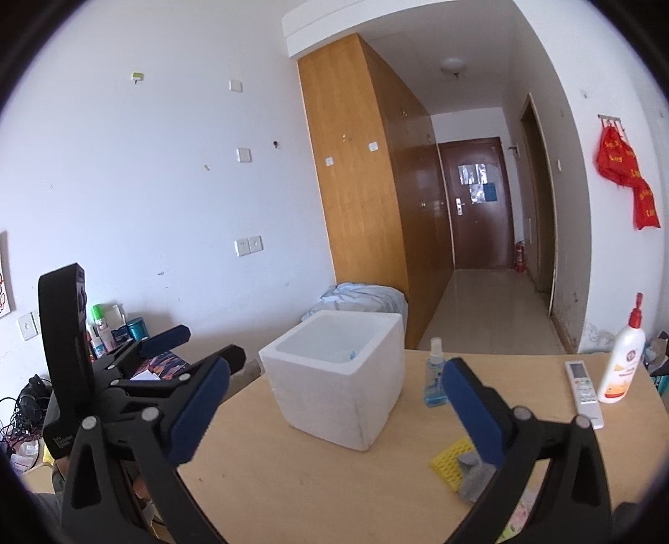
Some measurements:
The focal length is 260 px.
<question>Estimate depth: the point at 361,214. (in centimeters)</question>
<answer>~174.4cm</answer>
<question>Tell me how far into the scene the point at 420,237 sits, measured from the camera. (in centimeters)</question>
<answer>~202.4cm</answer>
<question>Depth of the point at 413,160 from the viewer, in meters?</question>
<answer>~1.996m</answer>
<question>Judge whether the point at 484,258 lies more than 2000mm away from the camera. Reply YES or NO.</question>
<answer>YES</answer>
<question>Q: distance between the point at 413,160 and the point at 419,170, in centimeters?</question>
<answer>~17.1cm</answer>
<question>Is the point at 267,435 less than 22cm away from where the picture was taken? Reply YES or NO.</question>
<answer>NO</answer>
